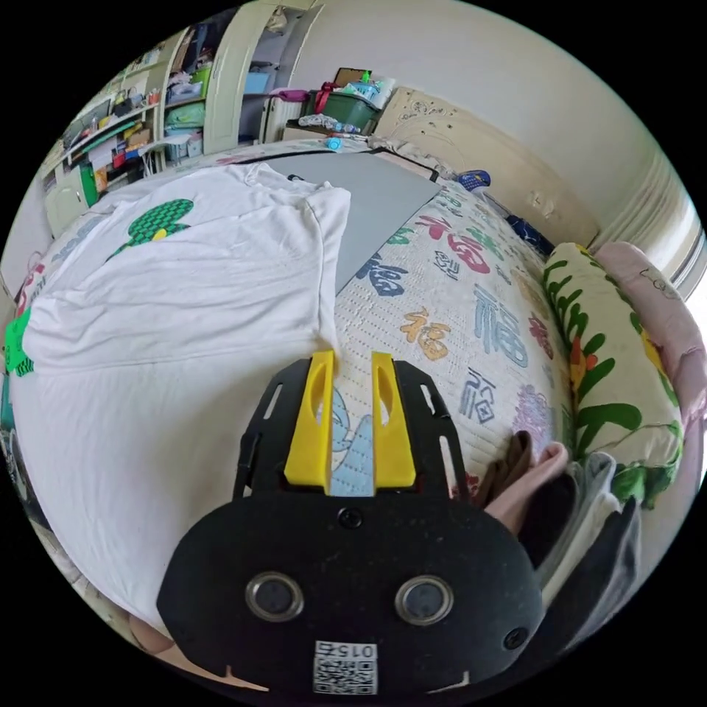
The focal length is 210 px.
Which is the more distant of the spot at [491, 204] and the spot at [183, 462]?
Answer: The spot at [491, 204]
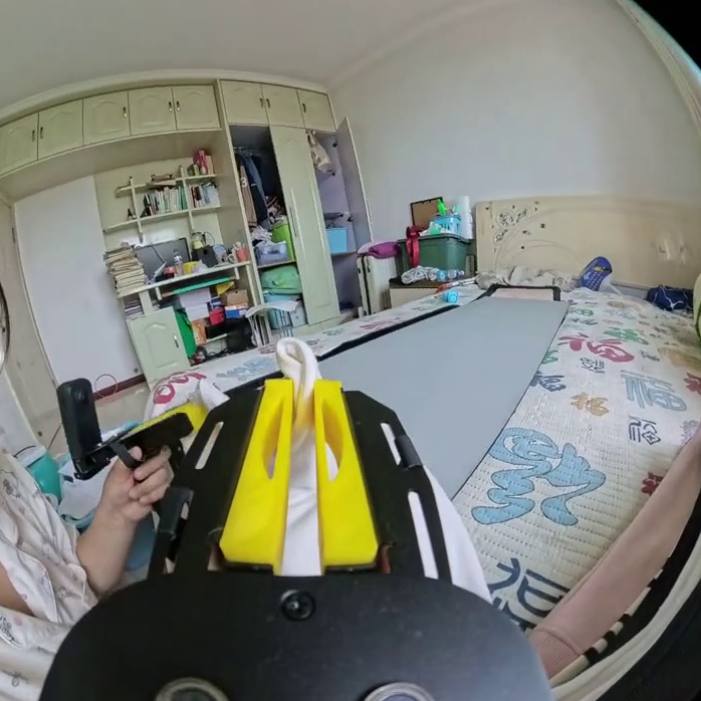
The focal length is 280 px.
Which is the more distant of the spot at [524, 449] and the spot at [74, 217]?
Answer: The spot at [74, 217]
